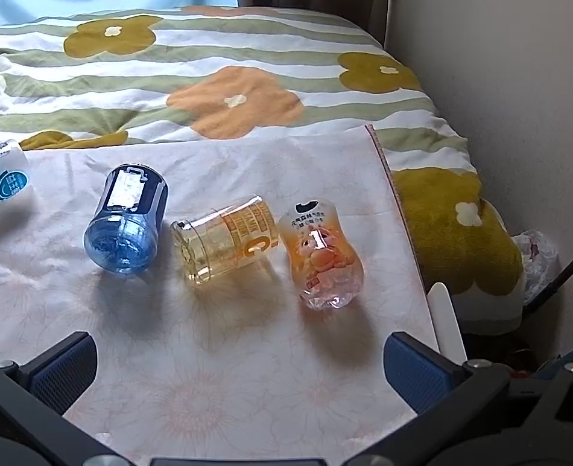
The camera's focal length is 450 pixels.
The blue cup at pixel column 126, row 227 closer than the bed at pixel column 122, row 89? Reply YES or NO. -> YES
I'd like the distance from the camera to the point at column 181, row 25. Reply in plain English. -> 1.113 m.
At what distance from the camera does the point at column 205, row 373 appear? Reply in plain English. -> Its depth is about 0.334 m.
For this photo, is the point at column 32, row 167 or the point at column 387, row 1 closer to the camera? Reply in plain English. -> I'd say the point at column 32, row 167.
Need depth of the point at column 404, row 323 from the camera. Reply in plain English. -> Estimated at 0.381 m.
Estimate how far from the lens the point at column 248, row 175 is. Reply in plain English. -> The point at column 248, row 175 sits about 0.494 m away.
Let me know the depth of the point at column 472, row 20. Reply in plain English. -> Maybe 0.967 m.
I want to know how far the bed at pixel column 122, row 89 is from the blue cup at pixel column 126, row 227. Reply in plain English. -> Somewhere around 0.682 m.
